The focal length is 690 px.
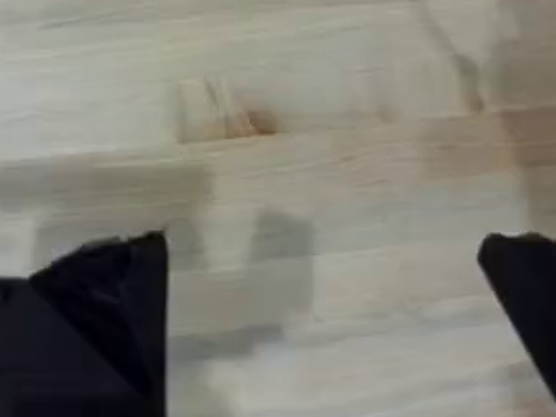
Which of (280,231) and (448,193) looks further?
(448,193)

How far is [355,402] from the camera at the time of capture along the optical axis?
52.8 centimetres

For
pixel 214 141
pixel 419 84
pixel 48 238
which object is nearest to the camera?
pixel 48 238

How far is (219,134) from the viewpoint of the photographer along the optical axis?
50.4 cm

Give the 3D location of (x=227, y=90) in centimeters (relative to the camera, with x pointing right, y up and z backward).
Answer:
(-3.7, 8.6, -50.6)

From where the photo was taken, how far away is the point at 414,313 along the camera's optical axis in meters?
0.542

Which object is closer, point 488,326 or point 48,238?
point 48,238

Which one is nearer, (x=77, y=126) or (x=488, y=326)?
(x=77, y=126)

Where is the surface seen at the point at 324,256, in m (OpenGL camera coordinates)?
(0.033, -0.035, -0.524)

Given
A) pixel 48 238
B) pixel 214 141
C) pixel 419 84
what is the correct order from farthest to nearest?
pixel 419 84 → pixel 214 141 → pixel 48 238

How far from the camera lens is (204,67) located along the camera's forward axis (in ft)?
1.646

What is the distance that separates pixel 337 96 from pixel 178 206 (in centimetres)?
14.6

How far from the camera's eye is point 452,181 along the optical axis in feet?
1.813

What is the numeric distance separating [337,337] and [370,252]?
0.222ft

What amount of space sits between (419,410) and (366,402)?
4.2 cm

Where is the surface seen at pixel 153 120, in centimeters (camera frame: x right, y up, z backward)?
(-9.0, 6.3, -49.0)

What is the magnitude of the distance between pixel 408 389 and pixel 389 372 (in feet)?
0.065

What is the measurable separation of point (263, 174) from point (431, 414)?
219 mm

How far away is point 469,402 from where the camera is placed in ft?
1.813

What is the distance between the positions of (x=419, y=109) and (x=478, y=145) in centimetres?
5.4

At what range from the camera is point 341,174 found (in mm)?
529

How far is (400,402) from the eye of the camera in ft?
1.764

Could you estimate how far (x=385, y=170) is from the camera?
0.538m
